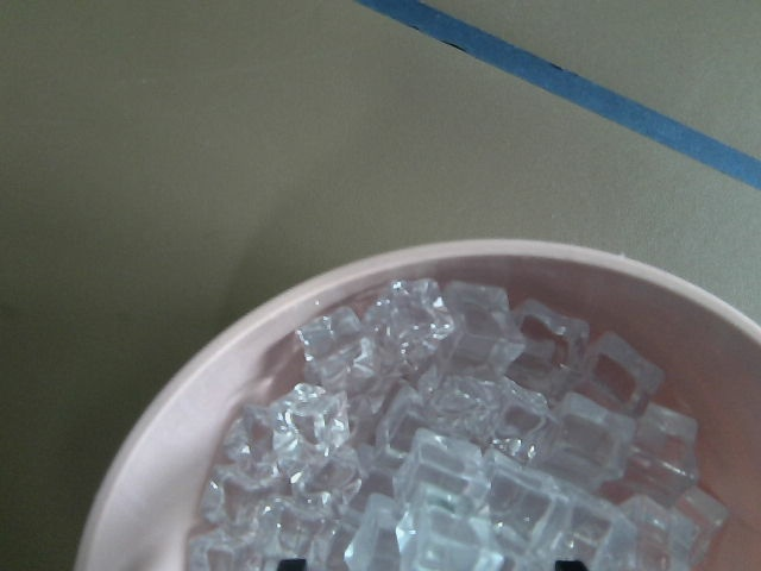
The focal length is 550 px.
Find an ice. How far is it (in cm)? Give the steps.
Location: (620, 380)
Edges: (585, 355), (650, 397)
Size in the image = sqrt((650 - 585)^2 + (397 - 355)^2) = 77 px
Real size ≈ 2.5 cm
Depth = focal length * real size / size in the image = 550 * 2.5 / 77 = 17.9 cm
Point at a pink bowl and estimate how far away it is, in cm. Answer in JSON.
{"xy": [702, 339], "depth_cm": 14.2}
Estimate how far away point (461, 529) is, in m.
0.167
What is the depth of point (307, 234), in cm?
22.0
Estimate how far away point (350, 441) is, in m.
0.176
